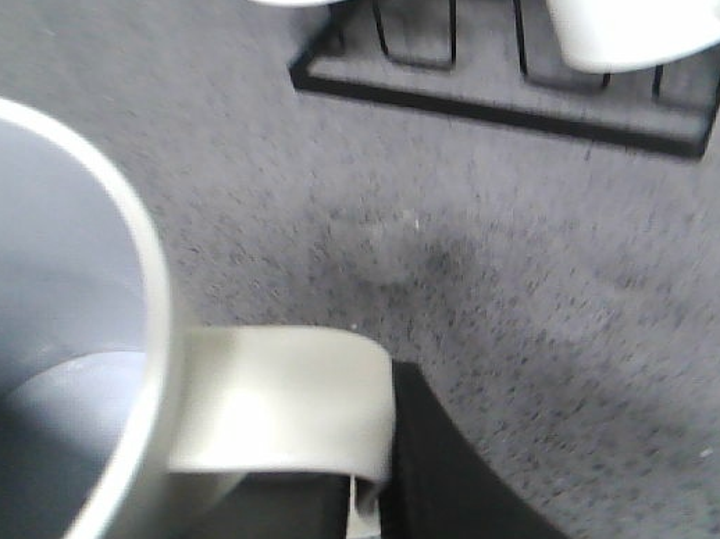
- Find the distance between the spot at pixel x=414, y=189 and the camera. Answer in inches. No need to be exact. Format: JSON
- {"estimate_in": 13}
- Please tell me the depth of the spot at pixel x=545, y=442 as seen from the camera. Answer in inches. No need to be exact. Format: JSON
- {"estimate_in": 10}
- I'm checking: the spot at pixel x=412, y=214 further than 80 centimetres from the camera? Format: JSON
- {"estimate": false}
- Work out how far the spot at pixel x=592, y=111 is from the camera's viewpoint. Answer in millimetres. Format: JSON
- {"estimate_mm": 348}
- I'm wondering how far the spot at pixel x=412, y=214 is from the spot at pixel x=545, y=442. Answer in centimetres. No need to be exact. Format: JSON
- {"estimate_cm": 13}
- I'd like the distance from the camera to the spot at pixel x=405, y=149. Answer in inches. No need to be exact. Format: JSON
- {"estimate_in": 14}
